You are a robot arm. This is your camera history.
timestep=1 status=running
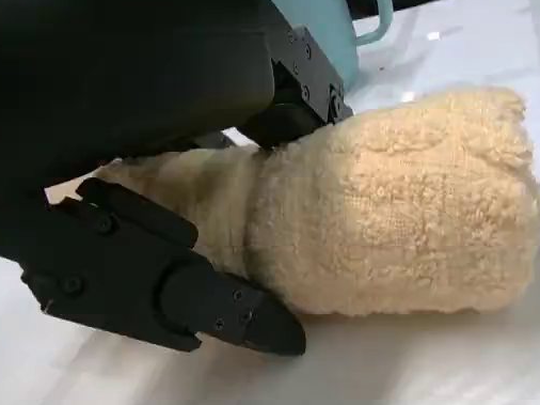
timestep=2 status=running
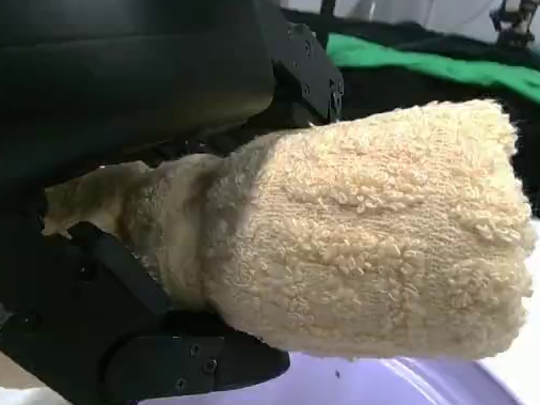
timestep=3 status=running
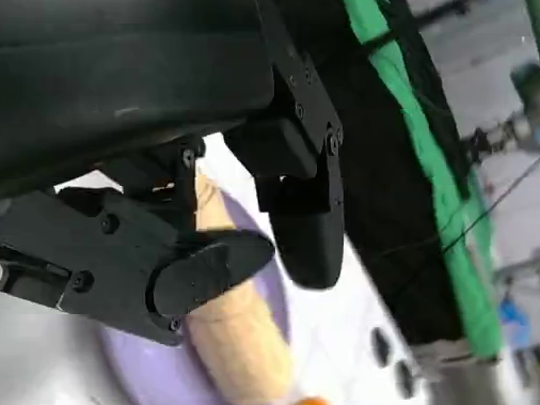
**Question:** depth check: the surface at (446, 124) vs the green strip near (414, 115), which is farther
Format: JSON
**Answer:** {"estimate": "surface at (446, 124)"}

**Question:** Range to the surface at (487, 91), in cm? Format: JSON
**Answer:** {"estimate_cm": 166.3}

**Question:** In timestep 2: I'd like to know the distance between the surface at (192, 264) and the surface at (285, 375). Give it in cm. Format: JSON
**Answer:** {"estimate_cm": 14.5}

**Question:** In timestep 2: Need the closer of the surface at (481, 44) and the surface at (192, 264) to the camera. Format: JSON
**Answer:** {"estimate": "surface at (192, 264)"}

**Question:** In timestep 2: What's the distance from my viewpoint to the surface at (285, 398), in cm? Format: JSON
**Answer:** {"estimate_cm": 20.2}

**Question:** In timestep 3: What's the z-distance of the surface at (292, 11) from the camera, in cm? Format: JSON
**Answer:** {"estimate_cm": 81.6}

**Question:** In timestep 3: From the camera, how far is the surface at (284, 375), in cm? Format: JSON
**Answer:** {"estimate_cm": 29.7}

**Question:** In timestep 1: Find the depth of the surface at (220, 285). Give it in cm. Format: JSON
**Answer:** {"estimate_cm": 10.1}

